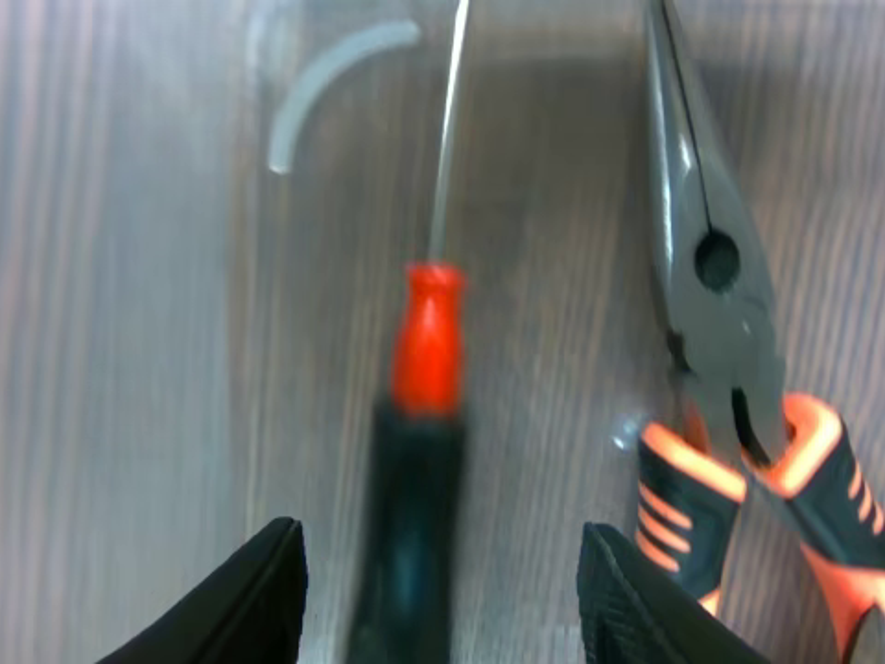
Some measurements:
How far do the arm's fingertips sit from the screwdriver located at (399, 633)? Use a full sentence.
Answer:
The distance from the fingertips to the screwdriver located at (399, 633) is 45mm.
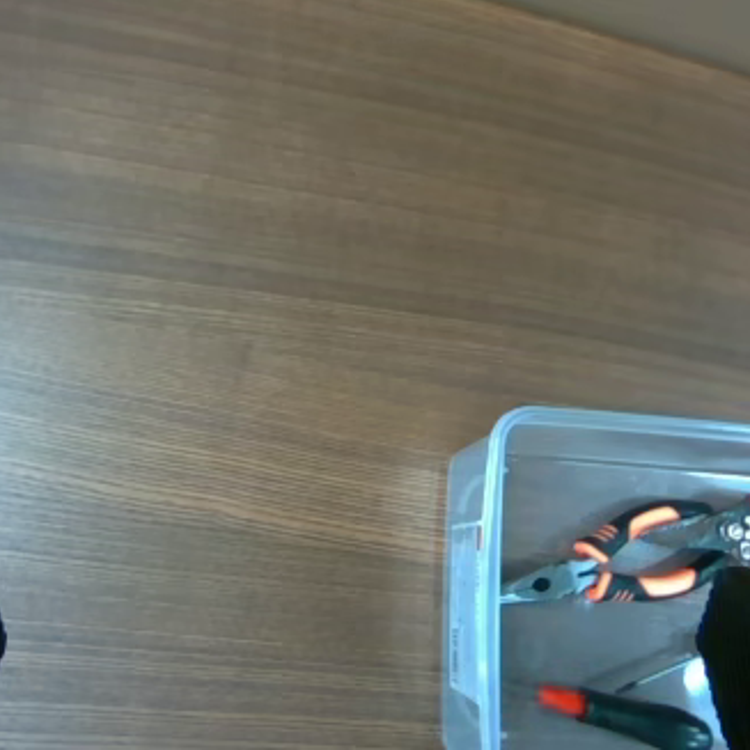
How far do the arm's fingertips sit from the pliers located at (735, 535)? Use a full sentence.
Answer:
The distance from the fingertips to the pliers located at (735, 535) is 414mm.
